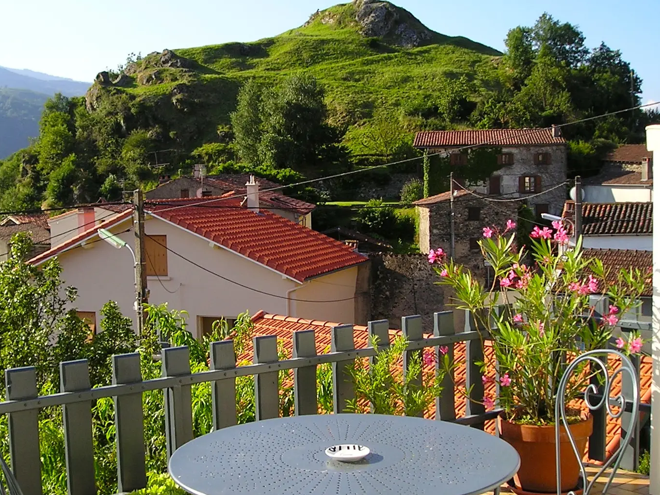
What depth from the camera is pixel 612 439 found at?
470 cm

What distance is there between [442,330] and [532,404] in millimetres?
573

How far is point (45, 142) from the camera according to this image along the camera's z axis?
57.3 meters

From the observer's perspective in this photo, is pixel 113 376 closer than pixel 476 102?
Yes

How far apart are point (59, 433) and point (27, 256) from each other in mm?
7469

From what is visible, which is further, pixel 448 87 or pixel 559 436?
pixel 448 87

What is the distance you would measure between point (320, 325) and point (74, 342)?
115 inches

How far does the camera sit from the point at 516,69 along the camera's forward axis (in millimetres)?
63996

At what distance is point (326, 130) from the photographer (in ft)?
150

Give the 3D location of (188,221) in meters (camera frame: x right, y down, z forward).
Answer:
(-2.93, -0.53, 15.75)

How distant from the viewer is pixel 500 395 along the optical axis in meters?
3.19

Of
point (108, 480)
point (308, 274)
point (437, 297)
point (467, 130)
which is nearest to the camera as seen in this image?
point (108, 480)

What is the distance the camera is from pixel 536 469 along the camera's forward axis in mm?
3066

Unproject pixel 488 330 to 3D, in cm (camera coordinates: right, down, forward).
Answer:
(71, 37, 347)

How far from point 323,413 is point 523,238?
1174 inches

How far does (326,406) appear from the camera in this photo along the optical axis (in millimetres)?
3392

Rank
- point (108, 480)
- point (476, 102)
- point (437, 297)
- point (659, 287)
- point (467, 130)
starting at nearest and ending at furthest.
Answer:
point (659, 287) < point (108, 480) < point (437, 297) < point (467, 130) < point (476, 102)

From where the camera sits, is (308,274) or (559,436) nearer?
(559,436)

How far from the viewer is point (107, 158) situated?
5416 cm

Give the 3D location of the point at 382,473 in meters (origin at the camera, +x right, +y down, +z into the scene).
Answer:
(0.14, 0.60, 2.06)

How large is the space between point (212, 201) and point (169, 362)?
56.3ft

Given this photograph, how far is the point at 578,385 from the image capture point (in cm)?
306

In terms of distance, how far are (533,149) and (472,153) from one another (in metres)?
3.19
